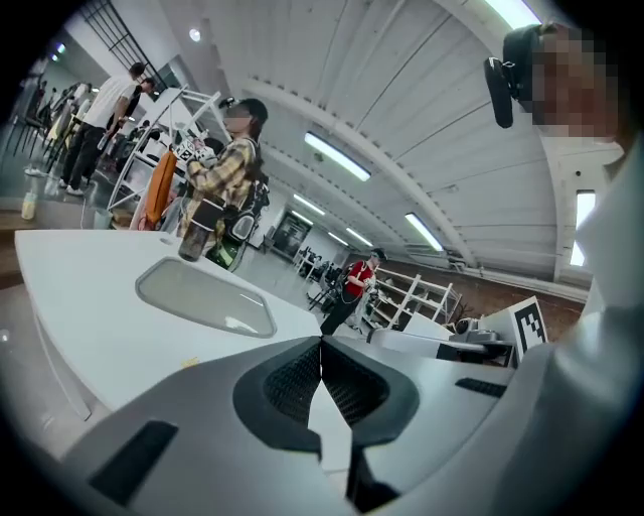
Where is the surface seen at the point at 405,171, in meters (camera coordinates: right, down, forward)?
(1.366, -1.414, 2.070)

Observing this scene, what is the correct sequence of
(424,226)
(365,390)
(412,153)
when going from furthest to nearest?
(424,226)
(412,153)
(365,390)

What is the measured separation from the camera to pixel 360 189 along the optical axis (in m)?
3.366

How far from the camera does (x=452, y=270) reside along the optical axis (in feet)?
10.756

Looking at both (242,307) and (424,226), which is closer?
(242,307)

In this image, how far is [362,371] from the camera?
67 millimetres

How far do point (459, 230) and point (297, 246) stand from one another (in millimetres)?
4539

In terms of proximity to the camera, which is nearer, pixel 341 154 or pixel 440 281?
pixel 341 154

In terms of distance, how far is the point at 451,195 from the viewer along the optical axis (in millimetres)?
1867

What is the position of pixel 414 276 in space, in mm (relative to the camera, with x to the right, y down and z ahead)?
(2899, 525, 4257)

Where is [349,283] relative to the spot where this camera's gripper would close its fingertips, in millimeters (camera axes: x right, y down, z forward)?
(419, 294, 2048)

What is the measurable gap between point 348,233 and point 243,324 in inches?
204.16

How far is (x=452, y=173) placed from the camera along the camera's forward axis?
60.58 inches

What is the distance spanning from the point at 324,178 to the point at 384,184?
1.722m

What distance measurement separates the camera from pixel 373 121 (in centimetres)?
154.2

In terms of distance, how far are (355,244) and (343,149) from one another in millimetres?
3394

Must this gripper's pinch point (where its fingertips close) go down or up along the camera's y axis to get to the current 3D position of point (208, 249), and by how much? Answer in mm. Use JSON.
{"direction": "up", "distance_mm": 111}

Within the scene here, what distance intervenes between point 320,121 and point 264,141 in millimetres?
2391

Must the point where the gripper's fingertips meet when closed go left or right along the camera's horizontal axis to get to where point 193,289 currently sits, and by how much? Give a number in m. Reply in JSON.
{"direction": "left", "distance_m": 0.347}

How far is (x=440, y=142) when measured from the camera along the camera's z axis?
1.272 metres

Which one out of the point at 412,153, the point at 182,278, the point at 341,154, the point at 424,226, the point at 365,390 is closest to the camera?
the point at 365,390

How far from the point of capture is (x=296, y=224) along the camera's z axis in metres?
5.123

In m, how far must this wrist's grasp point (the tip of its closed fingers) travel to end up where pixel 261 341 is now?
0.311

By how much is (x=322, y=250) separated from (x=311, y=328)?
4784 mm

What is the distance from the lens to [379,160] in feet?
6.474

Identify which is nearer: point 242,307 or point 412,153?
point 242,307

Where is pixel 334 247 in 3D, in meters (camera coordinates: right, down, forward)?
(0.516, -0.434, 5.367)
